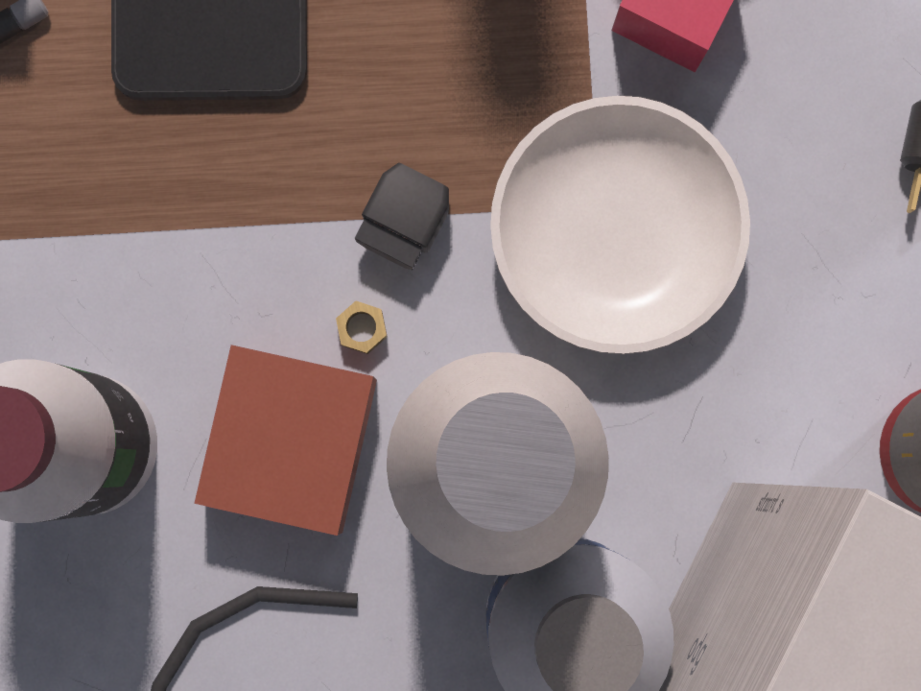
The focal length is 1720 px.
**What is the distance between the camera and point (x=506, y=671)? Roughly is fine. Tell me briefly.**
Roughly 511 mm from the viewpoint.

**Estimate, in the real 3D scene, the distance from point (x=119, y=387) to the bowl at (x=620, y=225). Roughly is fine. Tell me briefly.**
About 181 mm apart.

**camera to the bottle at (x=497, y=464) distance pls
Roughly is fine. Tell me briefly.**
About 371 mm from the camera.

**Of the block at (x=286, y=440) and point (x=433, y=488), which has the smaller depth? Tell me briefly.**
Pretty sure it's point (x=433, y=488).

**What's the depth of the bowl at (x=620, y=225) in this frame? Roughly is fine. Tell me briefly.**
603 mm.

